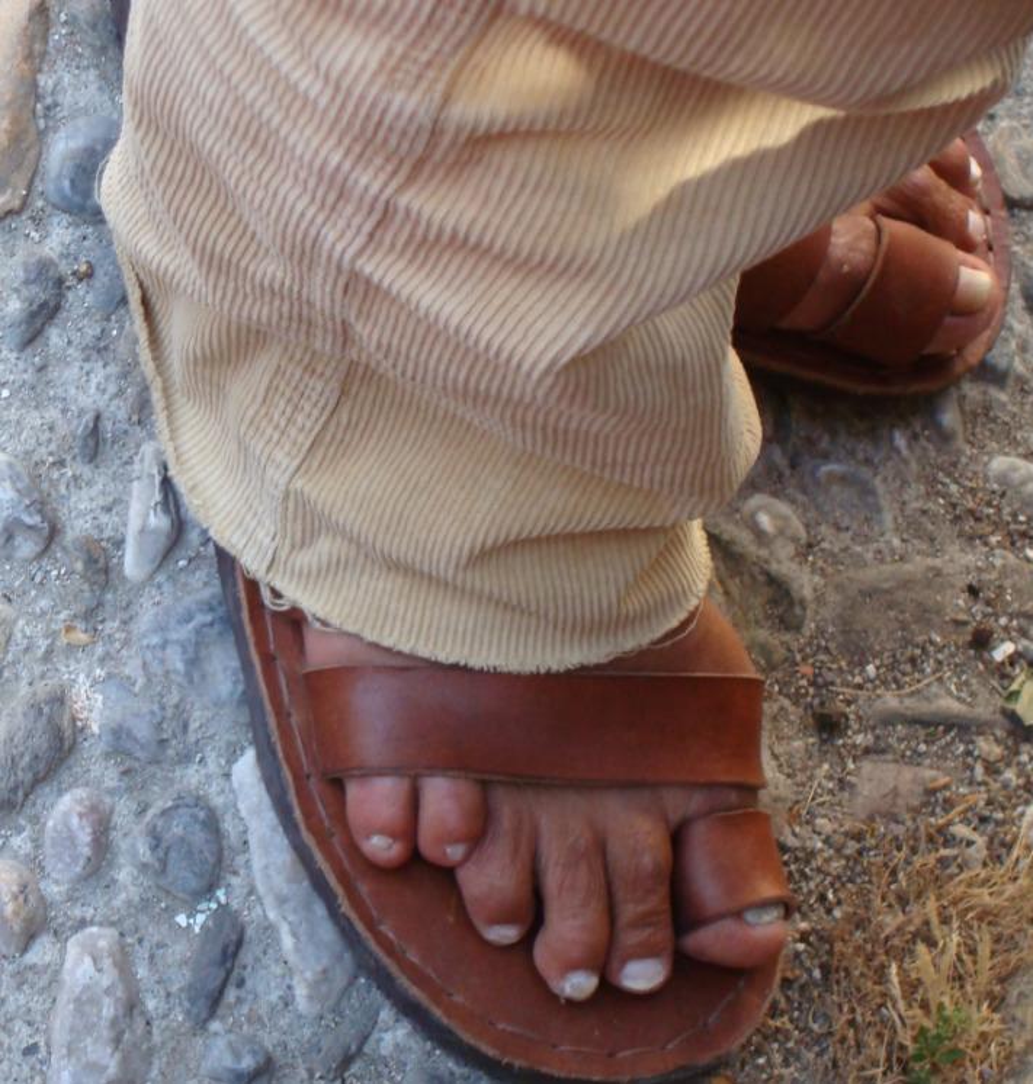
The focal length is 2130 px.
please estimate depth for the leather toe loop @ column 727, row 868
Use centimeters. Answer in JSON.
=> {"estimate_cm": 48.9}
For the round pebble @ column 182, row 847 and the point at column 778, row 114, whose distance to the camera is larger? Answer in JSON.
=> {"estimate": "round pebble @ column 182, row 847"}
Distance between the leather toe loop @ column 727, row 868 and the embedded stone @ column 291, row 898 please
Use centimeters. Answer in JSON.
=> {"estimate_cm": 10.4}
How far back from the lens is the embedded stone @ column 291, row 898 in centimeters? Answer in JSON.
=> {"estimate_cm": 50.9}
